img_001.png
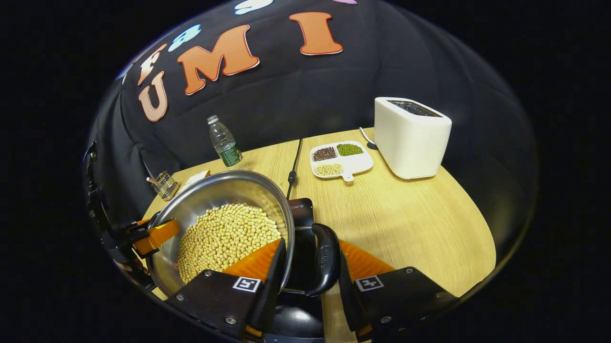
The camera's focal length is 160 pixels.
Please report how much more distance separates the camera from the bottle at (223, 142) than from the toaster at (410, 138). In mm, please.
148 millimeters
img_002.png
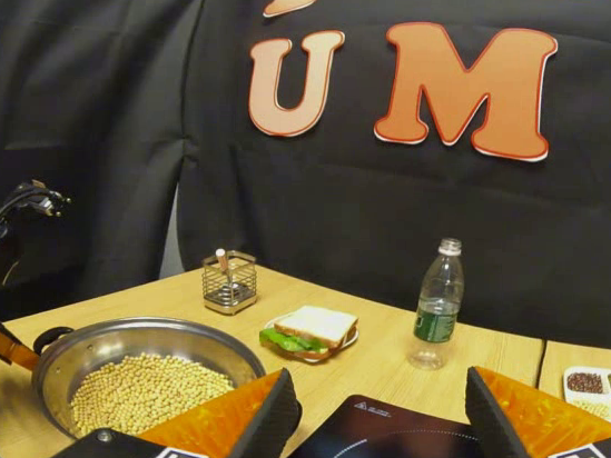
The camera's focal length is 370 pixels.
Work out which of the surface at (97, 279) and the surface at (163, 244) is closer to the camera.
The surface at (97, 279)
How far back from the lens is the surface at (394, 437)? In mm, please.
289 millimeters
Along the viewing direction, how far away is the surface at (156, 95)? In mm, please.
969 millimeters
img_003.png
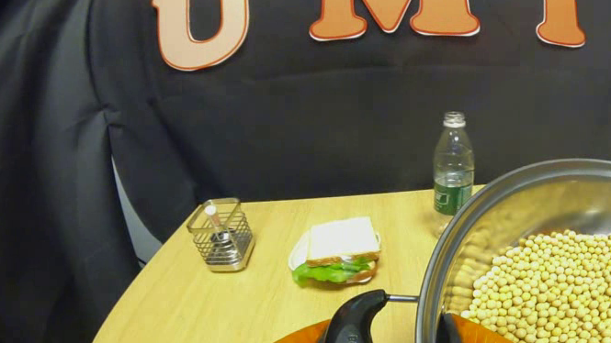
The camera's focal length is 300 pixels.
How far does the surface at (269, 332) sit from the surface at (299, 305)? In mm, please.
42 millimeters
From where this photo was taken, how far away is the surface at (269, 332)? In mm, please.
218 millimeters
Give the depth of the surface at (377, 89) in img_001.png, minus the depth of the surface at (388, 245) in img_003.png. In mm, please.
158 millimeters
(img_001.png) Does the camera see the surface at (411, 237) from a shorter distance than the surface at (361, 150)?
Yep
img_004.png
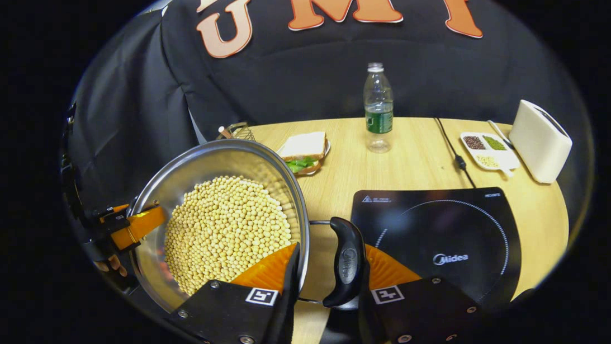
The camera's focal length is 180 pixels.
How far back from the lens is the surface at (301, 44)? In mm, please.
457 millimeters
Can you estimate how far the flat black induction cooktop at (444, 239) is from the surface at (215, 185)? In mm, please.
333 millimeters
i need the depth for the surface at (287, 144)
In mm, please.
464 millimeters
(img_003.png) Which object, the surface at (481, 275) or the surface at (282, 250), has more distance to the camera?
The surface at (282, 250)
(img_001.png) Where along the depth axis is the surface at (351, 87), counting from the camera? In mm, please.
479 millimeters
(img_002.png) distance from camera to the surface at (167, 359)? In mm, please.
440 millimeters
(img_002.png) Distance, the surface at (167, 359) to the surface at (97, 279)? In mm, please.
735 millimeters
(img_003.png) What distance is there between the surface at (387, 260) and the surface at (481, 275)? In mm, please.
129 millimeters
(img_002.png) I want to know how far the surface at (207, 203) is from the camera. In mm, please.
1121 millimeters
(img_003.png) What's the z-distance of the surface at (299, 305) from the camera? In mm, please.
245 millimeters
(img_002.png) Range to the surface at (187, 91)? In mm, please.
1068 millimeters
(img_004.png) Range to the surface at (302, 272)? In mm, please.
102 millimeters
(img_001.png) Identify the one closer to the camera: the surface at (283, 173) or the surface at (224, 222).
The surface at (224, 222)
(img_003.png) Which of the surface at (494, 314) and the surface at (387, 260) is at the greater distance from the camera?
The surface at (387, 260)
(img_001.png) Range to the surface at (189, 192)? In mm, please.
224 millimeters
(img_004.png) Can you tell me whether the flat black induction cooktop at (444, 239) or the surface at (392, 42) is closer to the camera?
The flat black induction cooktop at (444, 239)
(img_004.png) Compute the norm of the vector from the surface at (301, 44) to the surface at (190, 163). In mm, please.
542 millimeters
